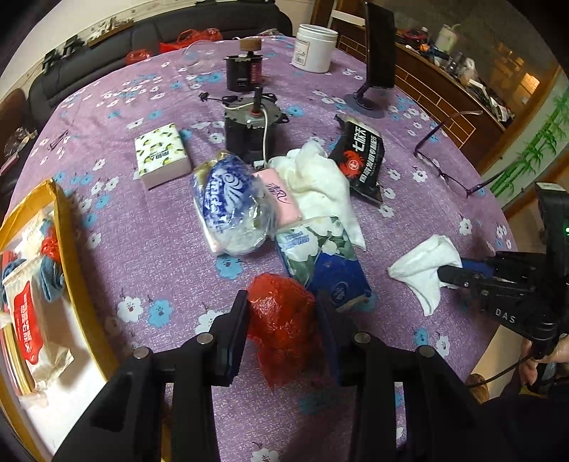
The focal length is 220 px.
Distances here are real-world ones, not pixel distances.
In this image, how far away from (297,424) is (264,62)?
0.593 metres

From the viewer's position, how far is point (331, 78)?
36.6cm

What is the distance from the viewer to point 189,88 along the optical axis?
28.9 centimetres

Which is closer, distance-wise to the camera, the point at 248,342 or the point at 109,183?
the point at 248,342

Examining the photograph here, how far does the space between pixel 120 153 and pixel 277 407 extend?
32.7cm

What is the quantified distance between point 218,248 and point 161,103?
0.290 metres

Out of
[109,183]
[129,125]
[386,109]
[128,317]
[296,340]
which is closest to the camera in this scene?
[296,340]

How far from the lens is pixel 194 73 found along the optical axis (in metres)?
0.319

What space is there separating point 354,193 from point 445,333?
186mm

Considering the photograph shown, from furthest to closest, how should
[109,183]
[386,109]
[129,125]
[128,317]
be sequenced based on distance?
[386,109], [129,125], [109,183], [128,317]

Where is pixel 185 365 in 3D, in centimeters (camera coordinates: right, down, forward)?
(-3.4, 4.4, 6.1)

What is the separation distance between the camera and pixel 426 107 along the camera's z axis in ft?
2.383

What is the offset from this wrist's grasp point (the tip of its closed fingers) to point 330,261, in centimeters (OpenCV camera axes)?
(3.5, -1.8, 2.8)

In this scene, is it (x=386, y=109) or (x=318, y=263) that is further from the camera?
(x=386, y=109)

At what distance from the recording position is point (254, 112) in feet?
0.602

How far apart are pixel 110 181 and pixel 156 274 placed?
0.144 meters

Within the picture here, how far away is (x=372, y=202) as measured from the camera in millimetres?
227

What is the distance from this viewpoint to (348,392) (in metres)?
0.139

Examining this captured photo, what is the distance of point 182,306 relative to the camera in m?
0.155

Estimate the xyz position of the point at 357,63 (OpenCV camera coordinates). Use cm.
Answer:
(20.3, -48.1, 42.7)

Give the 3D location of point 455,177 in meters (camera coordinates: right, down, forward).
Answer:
(0.315, -0.112, 0.297)

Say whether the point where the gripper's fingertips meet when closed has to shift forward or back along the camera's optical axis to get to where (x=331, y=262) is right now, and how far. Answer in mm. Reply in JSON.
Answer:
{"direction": "forward", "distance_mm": 28}

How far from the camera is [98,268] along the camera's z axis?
151 millimetres

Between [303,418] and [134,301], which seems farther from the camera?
[134,301]

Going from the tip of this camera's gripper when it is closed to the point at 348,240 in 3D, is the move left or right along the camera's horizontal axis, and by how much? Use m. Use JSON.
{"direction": "right", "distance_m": 0.052}

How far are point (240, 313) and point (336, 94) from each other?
403 millimetres

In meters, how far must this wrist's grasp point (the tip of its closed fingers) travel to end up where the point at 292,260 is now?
0.032
